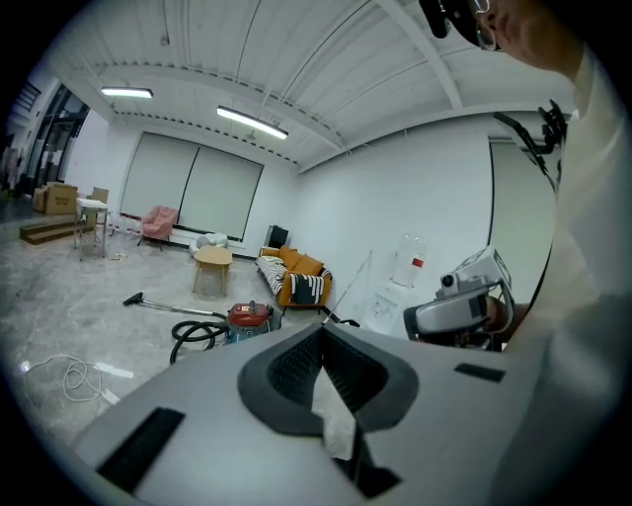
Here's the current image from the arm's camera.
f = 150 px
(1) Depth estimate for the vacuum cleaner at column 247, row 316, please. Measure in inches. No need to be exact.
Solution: 37 inches
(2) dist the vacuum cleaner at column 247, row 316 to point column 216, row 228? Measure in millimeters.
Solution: 3446 millimeters
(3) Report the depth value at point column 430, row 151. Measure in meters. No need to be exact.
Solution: 1.23 meters
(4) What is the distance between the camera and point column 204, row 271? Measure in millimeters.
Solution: 2236 millimeters
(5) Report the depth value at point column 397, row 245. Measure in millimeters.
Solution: 1463 millimeters
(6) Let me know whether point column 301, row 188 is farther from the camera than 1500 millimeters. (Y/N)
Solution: Y
